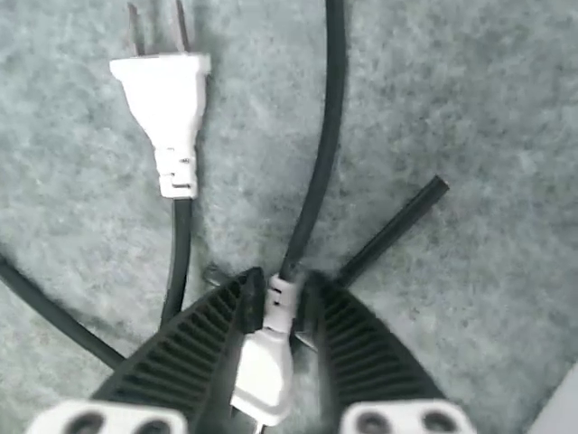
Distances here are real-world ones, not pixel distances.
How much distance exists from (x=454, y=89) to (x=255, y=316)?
84mm

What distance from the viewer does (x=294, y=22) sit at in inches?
4.49

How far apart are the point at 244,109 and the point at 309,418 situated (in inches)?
3.97

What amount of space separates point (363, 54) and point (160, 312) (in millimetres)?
101

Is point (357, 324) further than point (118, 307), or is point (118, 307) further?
point (118, 307)

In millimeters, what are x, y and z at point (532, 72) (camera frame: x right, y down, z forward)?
(64, -40, 112)

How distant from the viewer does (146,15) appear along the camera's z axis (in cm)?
11.7

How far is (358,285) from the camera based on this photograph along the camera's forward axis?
12.6 cm

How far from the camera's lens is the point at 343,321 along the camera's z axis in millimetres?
103

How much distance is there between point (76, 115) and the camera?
123 millimetres

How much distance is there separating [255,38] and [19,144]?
80mm

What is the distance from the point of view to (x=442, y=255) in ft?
0.401

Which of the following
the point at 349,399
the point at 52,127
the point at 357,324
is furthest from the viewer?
the point at 52,127

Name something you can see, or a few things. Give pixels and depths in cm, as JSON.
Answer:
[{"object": "white two-prong plug", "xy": [264, 366], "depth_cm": 11.7}]

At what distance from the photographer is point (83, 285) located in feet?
0.435

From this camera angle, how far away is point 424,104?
0.115 metres

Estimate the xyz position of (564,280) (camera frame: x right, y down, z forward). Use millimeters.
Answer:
(79, 19, 121)

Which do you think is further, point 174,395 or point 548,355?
point 548,355
